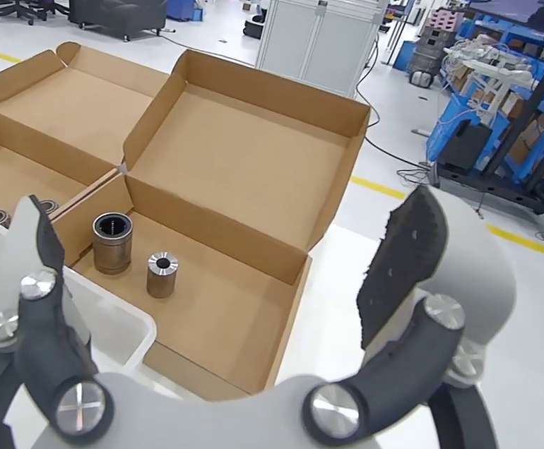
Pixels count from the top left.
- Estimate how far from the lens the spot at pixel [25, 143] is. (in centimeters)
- Approximately 55.4 centimeters.
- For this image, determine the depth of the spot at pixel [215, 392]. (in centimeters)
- Approximately 35.3 centimeters.
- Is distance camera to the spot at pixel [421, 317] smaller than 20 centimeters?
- Yep.
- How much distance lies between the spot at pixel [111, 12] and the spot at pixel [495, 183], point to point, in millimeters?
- Approximately 3784 millimeters.
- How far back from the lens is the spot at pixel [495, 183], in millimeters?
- Approximately 2259 millimeters.
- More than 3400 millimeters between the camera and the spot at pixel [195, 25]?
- Yep.
